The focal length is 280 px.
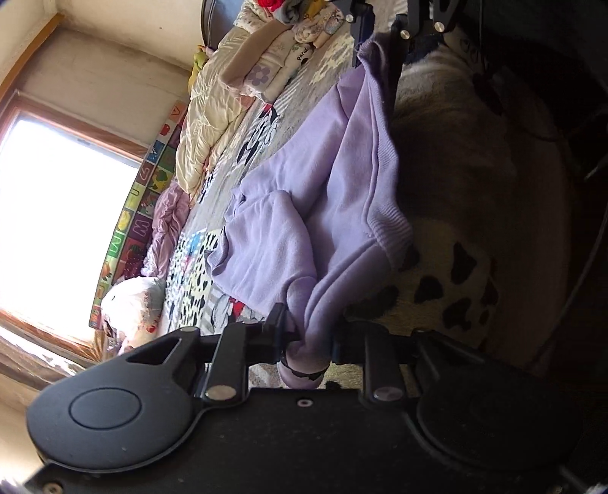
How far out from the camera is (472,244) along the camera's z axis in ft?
0.614

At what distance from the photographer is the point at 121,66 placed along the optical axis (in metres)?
1.493

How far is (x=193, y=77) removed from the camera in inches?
61.70

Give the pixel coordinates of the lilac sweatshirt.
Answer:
(304, 213)

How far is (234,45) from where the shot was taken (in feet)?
3.315

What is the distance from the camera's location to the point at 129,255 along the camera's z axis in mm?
1606

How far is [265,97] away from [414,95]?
535 millimetres

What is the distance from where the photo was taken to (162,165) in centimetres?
171.4

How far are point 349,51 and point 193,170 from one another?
1.032 m

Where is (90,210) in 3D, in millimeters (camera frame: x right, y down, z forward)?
(-1504, -240, 1548)

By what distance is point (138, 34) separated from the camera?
1.355 m

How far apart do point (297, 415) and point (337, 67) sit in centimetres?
47.1

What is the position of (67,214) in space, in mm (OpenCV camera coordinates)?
(-1665, -211, 1450)

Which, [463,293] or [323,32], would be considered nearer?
[463,293]

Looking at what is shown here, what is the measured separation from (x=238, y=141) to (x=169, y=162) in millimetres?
1149

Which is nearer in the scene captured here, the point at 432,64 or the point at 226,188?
the point at 432,64

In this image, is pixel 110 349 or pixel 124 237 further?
pixel 124 237

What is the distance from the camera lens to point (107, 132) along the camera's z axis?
150.3 cm
